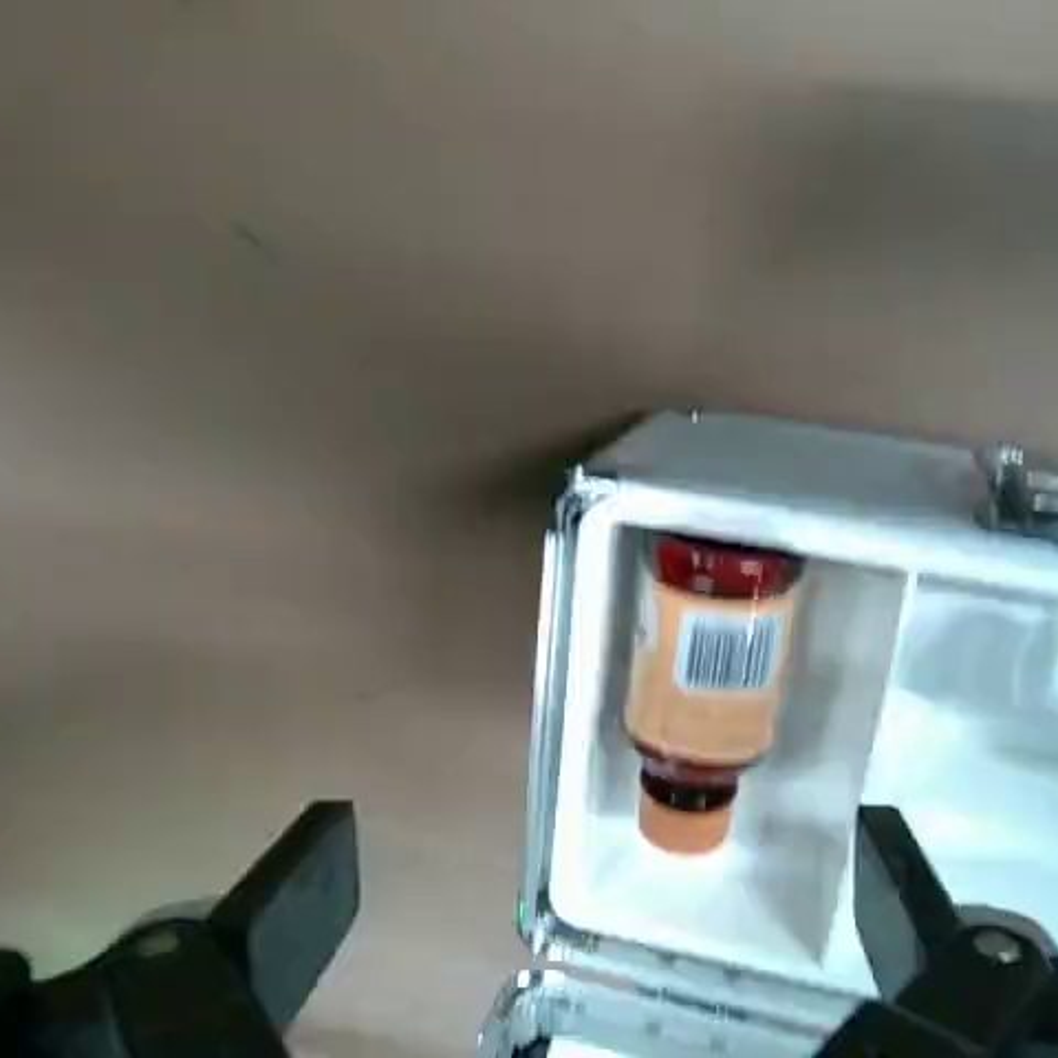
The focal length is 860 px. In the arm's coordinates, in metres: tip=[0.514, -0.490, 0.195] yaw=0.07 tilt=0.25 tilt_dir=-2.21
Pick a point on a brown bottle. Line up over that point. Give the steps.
Brown bottle: pixel (697, 724)
Spot straight below the gripper: (676, 645)
Gap right in the image ≈ 0.006 m
Gap up in the image ≈ -0.024 m
Image right, in the arm's axes = (cos(yaw), sin(yaw)) = (cos(0.07), sin(0.07)) = (0.998, 0.070)
Image up, in the arm's axes = (-sin(yaw), cos(yaw)) = (-0.070, 0.998)
Move = gap right × image right + gap up × image up = 0.006 × (0.998, 0.070) + (-0.024) × (-0.070, 0.998) = (0.008, -0.024) m
New position = tip + move = (0.514, -0.490) + (0.008, -0.024) = (0.522, -0.514) m
Length of the move = √(0.008² + (-0.024)²) = 0.025 m
Lined up before the move (within 0.02 m)? 0.025 ≥ 0.02, so no
